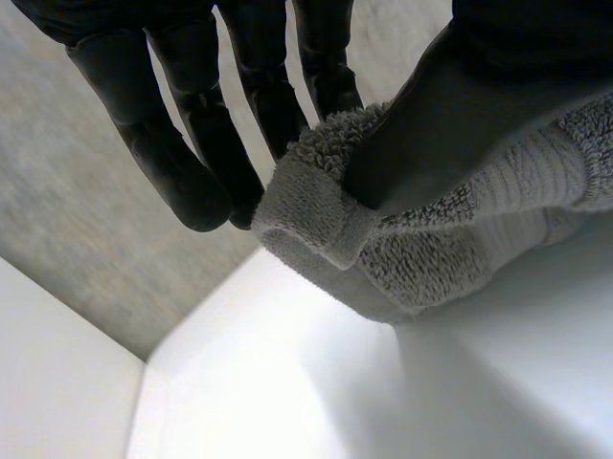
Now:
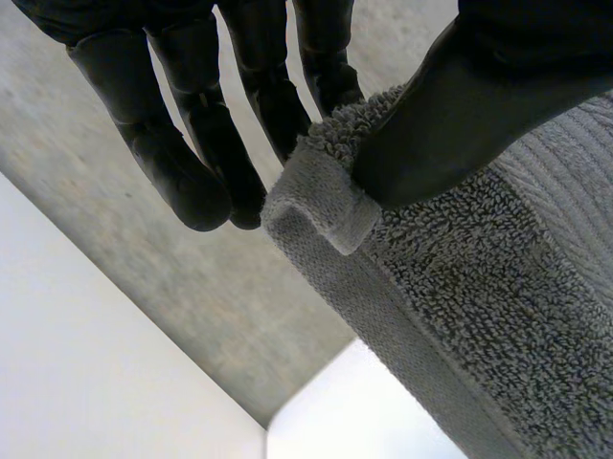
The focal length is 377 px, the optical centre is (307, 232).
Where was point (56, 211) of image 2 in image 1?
out of view
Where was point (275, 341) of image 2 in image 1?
[153, 270]
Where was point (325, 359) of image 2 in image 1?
[210, 286]
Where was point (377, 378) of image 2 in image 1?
[254, 297]
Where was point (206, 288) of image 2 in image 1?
[63, 211]
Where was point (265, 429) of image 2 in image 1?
[145, 362]
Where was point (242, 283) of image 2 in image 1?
[109, 206]
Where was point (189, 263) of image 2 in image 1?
[38, 182]
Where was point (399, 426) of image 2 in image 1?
[264, 339]
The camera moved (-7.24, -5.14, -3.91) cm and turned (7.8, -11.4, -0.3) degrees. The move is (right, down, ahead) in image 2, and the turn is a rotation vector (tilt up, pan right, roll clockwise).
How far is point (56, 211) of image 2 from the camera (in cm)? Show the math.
Match in image 1: out of view, so can't triangulate
Depth ≈ 64.5 cm
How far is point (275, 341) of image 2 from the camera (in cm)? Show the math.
Match in image 1: (153, 270)
Lens distortion: small
With the camera's turn undone = (153, 270) rotated by (-7.8, 11.4, 0.3) degrees = (232, 319)
Shift in x = 232 - 275 = -43 px
Pixels from centre = 232 - 307 = -75 px
Depth = (focal length × move right - pixels from centre × move ahead) / shift = (377 × (-7.24) - (-75) × (-3.91)) / (-43) = (-2729.48 - 293.25) / (-43) = -3022.73 / (-43) = 70.3 cm
